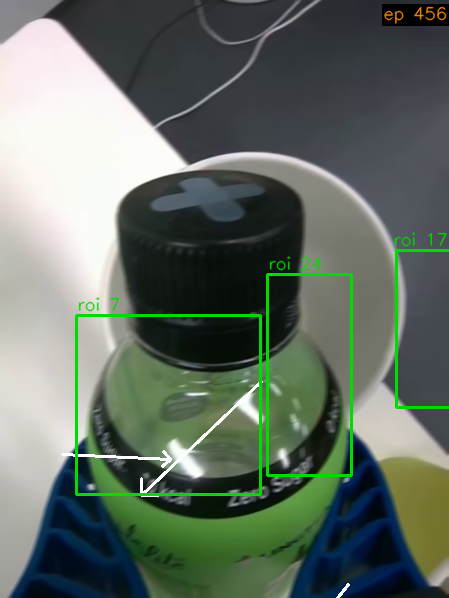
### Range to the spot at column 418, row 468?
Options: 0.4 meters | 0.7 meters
0.4 meters

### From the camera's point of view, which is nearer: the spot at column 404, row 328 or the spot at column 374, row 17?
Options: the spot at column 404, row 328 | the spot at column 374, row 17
the spot at column 404, row 328

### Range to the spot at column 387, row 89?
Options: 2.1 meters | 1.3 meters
1.3 meters

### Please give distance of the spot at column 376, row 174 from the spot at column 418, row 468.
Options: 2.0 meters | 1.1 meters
1.1 meters

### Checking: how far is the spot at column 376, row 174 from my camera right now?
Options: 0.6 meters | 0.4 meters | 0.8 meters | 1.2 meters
1.2 meters

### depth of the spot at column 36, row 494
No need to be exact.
0.5 meters

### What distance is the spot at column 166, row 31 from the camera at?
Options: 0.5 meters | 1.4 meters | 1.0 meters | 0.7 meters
1.4 meters

